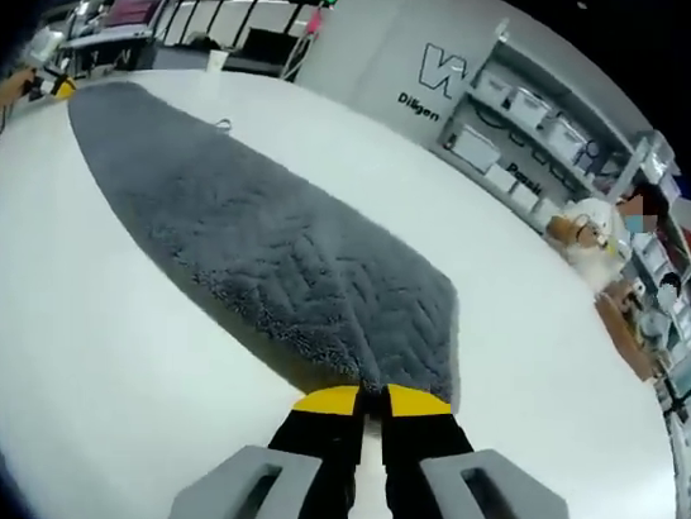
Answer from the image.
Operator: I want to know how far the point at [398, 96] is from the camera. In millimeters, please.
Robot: 2314 mm.
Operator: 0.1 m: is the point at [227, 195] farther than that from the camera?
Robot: Yes.
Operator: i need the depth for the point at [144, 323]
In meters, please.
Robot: 0.105 m.
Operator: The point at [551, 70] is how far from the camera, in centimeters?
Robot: 117.5 cm.
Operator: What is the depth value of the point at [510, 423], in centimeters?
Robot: 14.8 cm.
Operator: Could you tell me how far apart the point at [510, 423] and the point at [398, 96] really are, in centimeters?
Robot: 282.6 cm.
